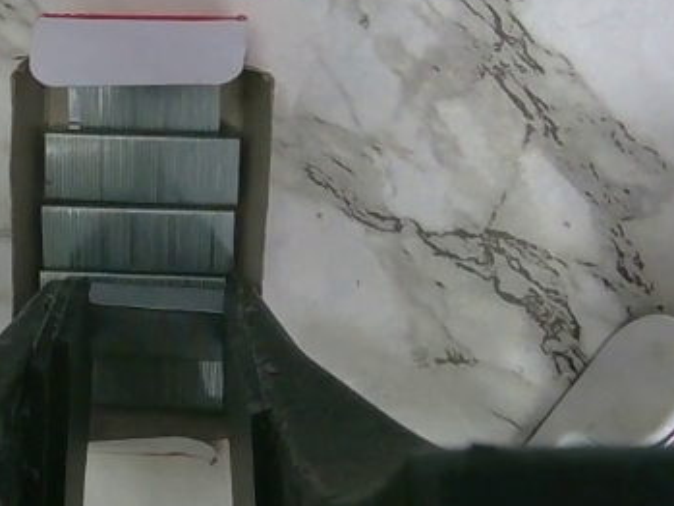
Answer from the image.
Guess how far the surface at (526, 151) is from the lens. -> 15.8 cm
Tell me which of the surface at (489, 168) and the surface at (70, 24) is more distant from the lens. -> The surface at (489, 168)
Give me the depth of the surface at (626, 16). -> 15.1 cm
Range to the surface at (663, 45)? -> 15.4 cm
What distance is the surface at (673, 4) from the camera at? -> 15.1 cm
